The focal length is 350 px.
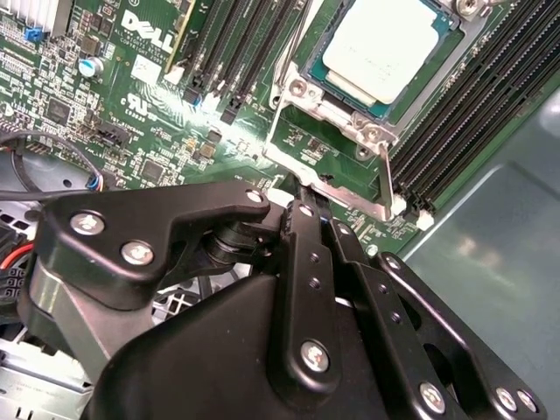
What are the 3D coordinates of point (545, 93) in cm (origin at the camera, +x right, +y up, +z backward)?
(13.6, 5.9, -17.5)

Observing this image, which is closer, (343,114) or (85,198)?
(85,198)

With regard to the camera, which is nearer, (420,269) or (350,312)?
(350,312)

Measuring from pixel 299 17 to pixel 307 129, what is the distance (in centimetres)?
5.5

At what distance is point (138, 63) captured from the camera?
0.578 feet

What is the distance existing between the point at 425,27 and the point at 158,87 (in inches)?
5.27

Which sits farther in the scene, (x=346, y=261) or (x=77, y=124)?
(x=77, y=124)

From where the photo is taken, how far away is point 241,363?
0.062 metres

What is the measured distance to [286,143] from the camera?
7.68 inches

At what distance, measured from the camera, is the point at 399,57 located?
162 mm

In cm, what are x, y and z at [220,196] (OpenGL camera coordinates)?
(-1.8, 0.4, -10.4)

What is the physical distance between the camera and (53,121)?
0.193 m

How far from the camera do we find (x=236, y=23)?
16.3 cm

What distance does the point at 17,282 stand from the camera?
5.55 inches

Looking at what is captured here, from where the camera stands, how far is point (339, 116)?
181 millimetres

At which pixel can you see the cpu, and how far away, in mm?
(389,43), 159 mm

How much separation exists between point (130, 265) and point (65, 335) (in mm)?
20

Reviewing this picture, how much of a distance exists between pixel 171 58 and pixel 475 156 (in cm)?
16.5
